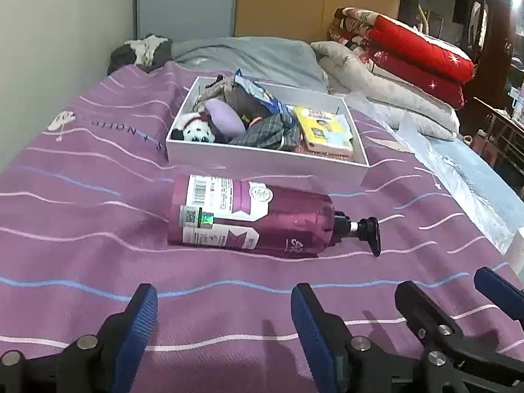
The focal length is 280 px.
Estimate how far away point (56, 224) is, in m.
0.195
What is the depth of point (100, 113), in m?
0.371
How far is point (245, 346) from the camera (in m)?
0.145
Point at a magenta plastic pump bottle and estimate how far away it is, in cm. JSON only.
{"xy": [217, 212], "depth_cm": 20.2}
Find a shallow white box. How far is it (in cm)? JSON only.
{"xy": [259, 161], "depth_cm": 33.9}
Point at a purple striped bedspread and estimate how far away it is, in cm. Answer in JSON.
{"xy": [67, 232], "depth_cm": 19.0}
